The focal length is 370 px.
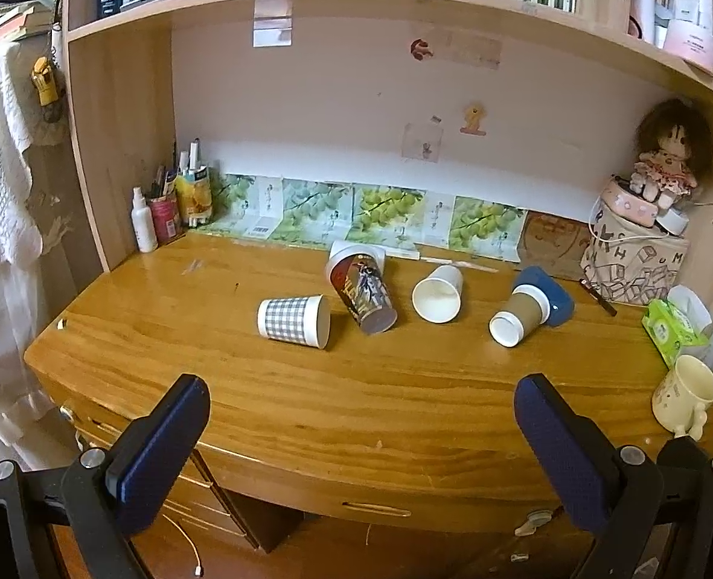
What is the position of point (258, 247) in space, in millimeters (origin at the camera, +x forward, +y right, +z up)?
(695, -190, 80)

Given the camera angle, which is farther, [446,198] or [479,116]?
[446,198]

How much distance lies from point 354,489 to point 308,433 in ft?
0.263

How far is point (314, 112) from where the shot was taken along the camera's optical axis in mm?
655

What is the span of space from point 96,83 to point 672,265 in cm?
110.3

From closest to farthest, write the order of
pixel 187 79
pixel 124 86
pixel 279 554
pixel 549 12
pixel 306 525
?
1. pixel 549 12
2. pixel 124 86
3. pixel 187 79
4. pixel 279 554
5. pixel 306 525

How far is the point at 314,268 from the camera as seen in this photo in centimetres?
65.0

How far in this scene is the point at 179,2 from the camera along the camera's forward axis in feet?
1.023

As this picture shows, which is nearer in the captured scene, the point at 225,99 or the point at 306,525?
the point at 225,99

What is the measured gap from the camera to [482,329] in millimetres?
539

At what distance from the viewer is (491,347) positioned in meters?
0.509

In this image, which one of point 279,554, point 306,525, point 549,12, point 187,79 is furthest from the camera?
point 306,525

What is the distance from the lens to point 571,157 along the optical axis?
603 mm

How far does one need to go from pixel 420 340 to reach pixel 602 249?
1.394ft

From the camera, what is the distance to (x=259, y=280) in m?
0.611

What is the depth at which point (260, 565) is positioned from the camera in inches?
30.64

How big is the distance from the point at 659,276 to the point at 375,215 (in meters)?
0.612

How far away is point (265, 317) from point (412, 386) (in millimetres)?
202

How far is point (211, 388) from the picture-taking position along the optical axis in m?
0.421

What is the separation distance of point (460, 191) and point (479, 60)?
26.2 cm

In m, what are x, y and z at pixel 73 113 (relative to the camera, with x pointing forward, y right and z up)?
(0.417, -0.459, 0.276)

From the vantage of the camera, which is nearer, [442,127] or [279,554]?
[442,127]

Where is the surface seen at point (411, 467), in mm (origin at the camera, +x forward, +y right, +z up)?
(356, 57, -188)
